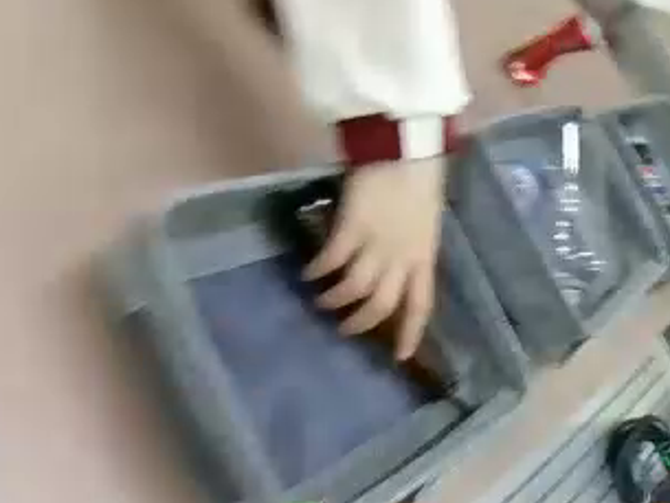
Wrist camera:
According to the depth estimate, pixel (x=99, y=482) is 443 millimetres from the camera.
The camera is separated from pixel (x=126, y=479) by 453 millimetres.
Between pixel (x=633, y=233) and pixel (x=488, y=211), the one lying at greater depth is pixel (x=633, y=233).
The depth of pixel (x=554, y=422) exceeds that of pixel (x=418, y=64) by 195 millimetres.
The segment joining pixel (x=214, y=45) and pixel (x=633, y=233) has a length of 532 millimetres.
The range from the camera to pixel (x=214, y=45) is 669 millimetres.
